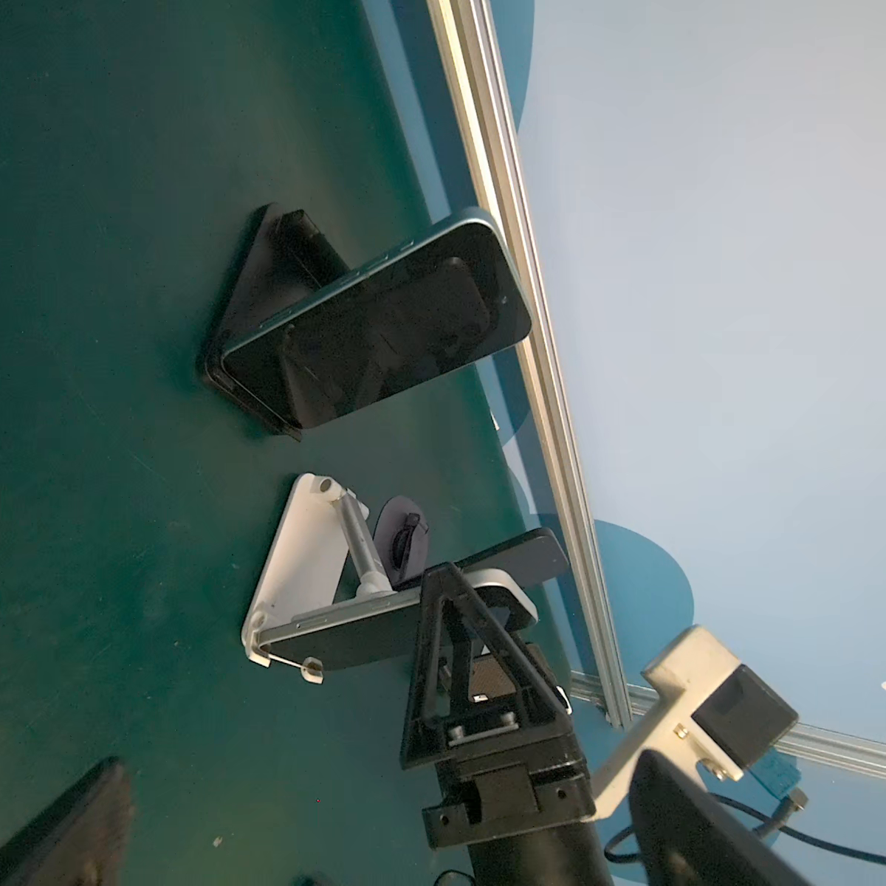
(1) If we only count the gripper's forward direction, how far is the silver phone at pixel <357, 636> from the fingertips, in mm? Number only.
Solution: 139
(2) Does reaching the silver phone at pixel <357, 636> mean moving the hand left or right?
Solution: left
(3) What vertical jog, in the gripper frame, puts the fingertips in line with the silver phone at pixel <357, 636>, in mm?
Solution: 95 down
